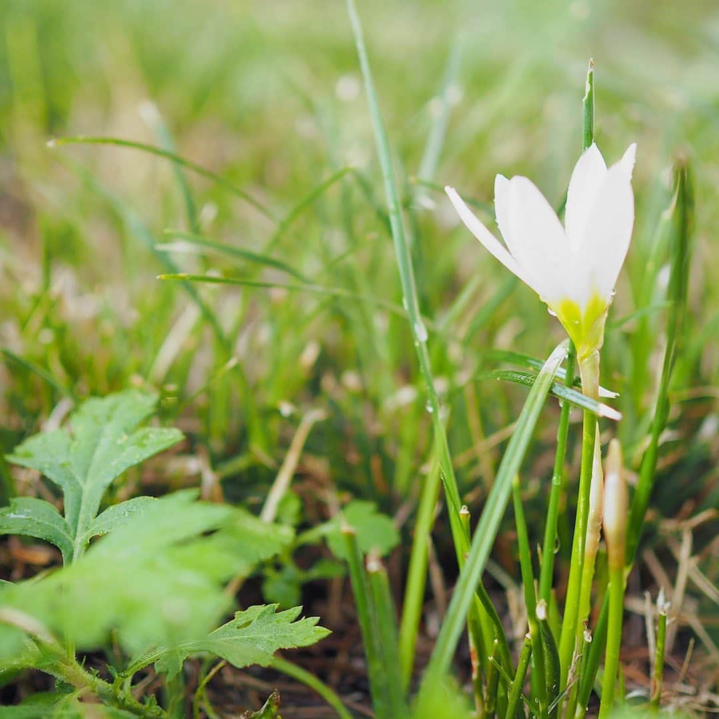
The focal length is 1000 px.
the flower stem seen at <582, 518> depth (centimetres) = 18.1
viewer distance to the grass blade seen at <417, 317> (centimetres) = 20.8
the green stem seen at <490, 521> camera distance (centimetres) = 16.8
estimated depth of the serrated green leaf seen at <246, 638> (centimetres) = 18.4
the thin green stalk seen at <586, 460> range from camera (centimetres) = 17.9
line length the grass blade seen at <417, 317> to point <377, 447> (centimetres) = 7.4
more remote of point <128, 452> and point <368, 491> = point <368, 491>
